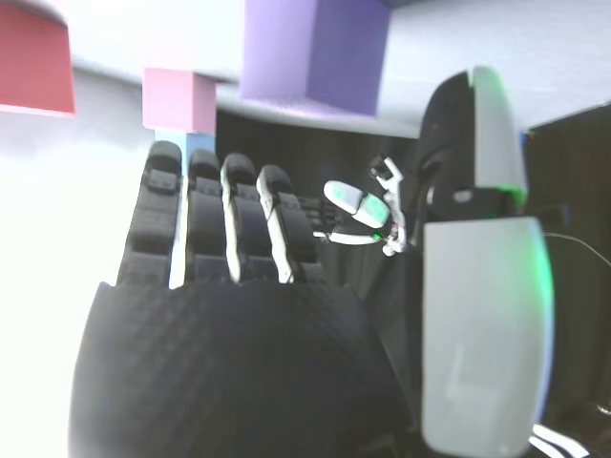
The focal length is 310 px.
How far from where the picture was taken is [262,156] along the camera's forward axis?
0.829 meters

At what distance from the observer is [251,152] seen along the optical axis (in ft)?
2.707

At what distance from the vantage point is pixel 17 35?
17.2 cm

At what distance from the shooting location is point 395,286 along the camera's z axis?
88.4 centimetres
